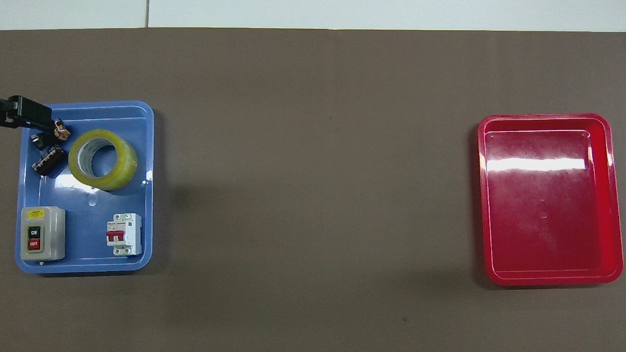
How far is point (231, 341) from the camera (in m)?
0.832
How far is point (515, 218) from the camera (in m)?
0.850
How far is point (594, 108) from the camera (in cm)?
88.0
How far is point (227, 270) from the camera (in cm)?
84.6
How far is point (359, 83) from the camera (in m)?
0.885
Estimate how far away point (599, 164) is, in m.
0.852
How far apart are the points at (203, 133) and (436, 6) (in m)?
0.559
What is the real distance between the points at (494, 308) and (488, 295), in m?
0.027
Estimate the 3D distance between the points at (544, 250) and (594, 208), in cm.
13.2
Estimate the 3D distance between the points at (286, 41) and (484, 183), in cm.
49.6
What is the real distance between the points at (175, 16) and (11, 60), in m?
0.353
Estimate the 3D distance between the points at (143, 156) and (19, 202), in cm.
25.5
